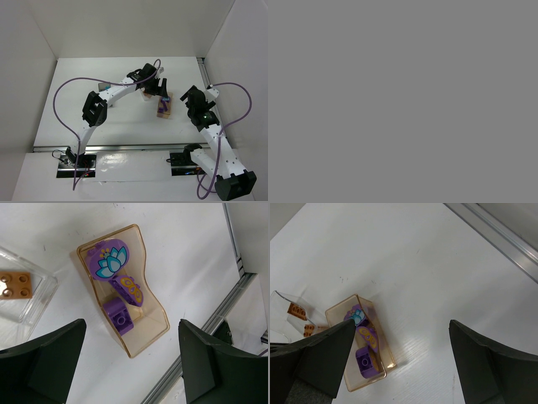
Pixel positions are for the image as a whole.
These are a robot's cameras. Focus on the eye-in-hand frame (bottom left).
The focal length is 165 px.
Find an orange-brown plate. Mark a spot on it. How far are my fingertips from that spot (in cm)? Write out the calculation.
Where the fingertips would meet: pixel (127, 323), depth ≈ 14.9 cm
Orange-brown plate: pixel (15, 285), depth ≈ 18.4 cm
Ahead = object depth - fingertip depth = 18.4 - 14.9 = 3.5 cm
Right of the fingertips ≈ -12.8 cm
Down from the fingertips ≈ -3.9 cm
Distance = √(ahead² + right² + down²) = √(3.5² + (-12.8)² + (-3.9)²) = 13.8 cm
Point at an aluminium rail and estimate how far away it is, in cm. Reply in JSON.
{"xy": [225, 307], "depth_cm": 45.2}
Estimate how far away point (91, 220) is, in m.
0.22
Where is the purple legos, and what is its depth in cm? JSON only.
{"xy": [107, 261], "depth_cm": 21.2}
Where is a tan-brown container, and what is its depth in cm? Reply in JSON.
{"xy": [153, 328], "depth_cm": 26.2}
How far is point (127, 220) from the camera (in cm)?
24.9
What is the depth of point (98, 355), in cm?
27.6
